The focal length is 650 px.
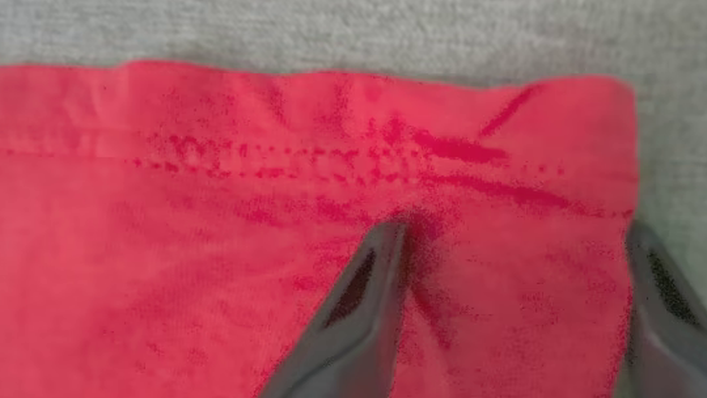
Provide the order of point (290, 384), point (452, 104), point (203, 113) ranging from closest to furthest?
point (290, 384), point (452, 104), point (203, 113)

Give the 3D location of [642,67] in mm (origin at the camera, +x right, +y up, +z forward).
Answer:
(42, 20, 88)

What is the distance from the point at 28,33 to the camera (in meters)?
0.146

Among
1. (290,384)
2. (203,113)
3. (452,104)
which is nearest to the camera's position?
(290,384)

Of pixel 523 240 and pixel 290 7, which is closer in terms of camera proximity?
pixel 523 240

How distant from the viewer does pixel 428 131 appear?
4.08 inches

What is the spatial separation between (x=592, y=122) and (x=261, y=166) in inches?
2.23

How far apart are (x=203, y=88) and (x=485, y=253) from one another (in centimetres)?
6.0

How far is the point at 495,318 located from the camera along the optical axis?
0.319 ft

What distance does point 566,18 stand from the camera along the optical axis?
0.094m

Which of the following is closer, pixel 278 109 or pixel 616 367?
pixel 616 367

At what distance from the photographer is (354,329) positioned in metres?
0.085

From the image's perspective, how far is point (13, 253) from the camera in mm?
138

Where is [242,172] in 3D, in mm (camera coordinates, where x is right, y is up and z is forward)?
(-18, 5, 117)

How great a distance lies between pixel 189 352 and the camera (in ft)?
0.399

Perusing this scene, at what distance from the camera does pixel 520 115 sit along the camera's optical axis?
0.317ft

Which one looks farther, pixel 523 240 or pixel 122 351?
pixel 122 351

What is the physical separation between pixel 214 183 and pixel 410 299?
4.1 centimetres

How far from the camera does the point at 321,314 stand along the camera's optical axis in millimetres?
89

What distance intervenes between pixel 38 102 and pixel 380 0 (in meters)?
0.073

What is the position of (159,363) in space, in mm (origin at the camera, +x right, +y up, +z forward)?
(-34, -29, 124)

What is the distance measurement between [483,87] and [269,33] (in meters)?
0.041
